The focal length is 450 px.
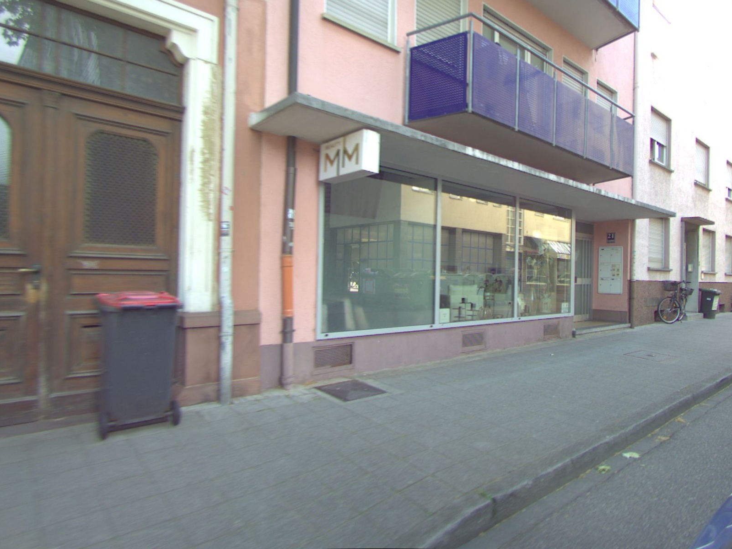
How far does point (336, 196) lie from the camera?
605cm

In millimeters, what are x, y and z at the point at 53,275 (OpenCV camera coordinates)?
(-2613, 3, 3891)

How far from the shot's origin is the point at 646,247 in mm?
11400

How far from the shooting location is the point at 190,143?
4.41 meters

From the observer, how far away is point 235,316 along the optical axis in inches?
180

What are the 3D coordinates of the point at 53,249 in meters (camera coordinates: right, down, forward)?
(-2.61, -0.21, 3.89)

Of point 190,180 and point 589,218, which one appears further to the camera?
point 589,218

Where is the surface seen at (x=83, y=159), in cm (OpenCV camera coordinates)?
(-246, -96, 402)

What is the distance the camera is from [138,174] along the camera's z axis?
4.31 metres

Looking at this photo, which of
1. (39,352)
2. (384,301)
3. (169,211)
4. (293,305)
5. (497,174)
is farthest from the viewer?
(497,174)

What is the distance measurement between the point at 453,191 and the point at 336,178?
3.45 meters

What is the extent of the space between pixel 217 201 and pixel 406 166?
104 inches

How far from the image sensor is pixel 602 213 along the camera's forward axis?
10519 millimetres

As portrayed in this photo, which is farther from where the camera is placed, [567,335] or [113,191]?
[567,335]

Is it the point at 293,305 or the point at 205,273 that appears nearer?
the point at 205,273

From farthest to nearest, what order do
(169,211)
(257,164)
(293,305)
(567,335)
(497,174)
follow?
(567,335)
(497,174)
(293,305)
(257,164)
(169,211)

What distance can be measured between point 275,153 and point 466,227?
26.2ft

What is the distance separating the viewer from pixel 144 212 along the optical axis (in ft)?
14.3

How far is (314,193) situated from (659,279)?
1088cm

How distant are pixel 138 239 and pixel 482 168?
434cm

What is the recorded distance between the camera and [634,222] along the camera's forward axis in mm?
10862

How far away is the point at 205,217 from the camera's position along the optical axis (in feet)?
14.7

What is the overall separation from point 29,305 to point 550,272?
808cm
